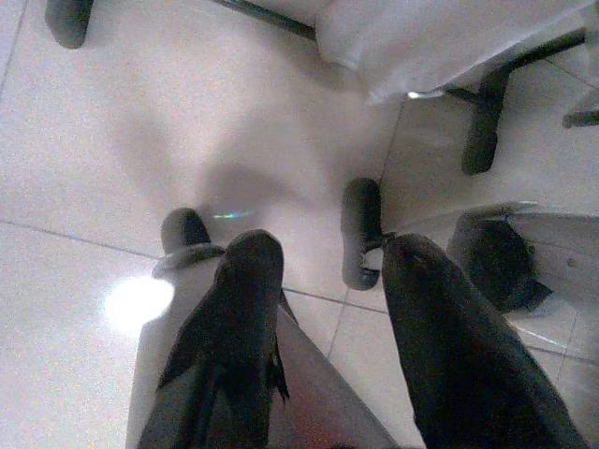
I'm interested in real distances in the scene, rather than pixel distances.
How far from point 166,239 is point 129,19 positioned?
1.012ft

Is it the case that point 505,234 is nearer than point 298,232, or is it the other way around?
point 505,234

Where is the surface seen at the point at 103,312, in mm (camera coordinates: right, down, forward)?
(-291, 129, 557)

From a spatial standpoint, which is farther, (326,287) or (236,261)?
(326,287)

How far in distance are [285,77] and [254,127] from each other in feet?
0.295

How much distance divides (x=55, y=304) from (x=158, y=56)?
15.10 inches

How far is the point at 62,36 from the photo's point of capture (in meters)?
0.503

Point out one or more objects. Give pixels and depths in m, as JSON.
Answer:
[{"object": "tiled floor", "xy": [111, 121], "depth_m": 0.534}]

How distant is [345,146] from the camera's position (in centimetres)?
61.5

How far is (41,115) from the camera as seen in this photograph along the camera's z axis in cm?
51.4

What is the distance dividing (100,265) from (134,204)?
3.92 inches

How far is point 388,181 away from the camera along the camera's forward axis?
0.639 m

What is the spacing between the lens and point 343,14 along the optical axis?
1.667ft

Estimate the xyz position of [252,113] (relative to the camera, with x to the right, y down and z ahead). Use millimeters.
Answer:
(-75, -170, 578)

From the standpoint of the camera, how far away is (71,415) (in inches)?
22.25

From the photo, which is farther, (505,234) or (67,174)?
(67,174)

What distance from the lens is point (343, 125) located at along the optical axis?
60.7 cm

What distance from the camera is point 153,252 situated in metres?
0.571
